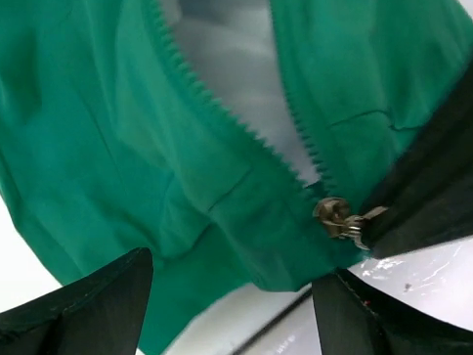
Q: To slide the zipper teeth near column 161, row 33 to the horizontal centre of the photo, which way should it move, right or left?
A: Right
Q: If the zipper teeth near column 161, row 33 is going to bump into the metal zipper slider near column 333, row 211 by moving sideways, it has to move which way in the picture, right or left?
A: Right
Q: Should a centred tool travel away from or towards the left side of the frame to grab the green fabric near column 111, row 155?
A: Towards
